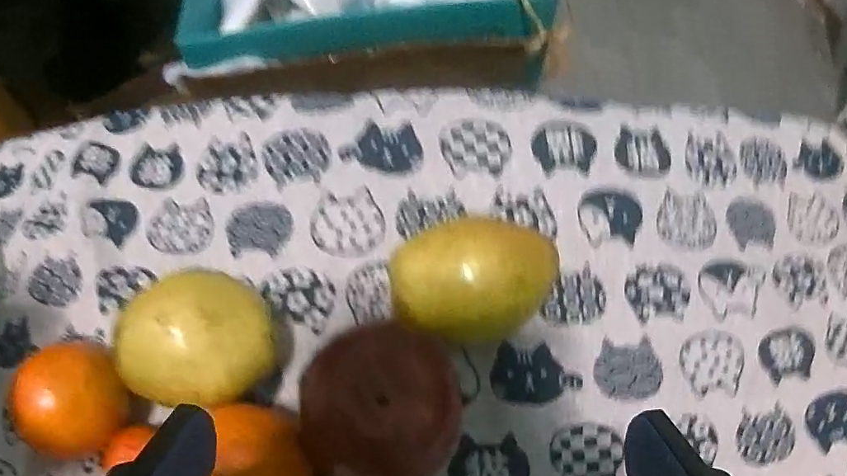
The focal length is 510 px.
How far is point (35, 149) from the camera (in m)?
0.308
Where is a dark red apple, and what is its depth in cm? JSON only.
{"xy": [382, 403], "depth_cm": 19.3}
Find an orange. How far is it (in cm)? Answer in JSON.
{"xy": [66, 396], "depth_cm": 18.1}
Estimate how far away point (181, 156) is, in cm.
29.6
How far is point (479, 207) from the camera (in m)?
0.286
